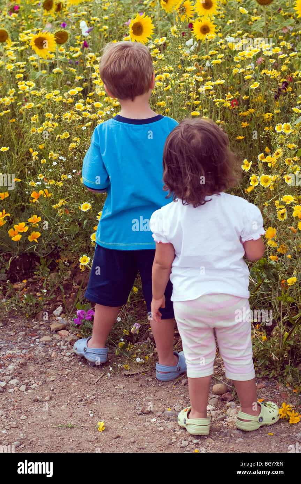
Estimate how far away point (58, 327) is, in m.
2.973
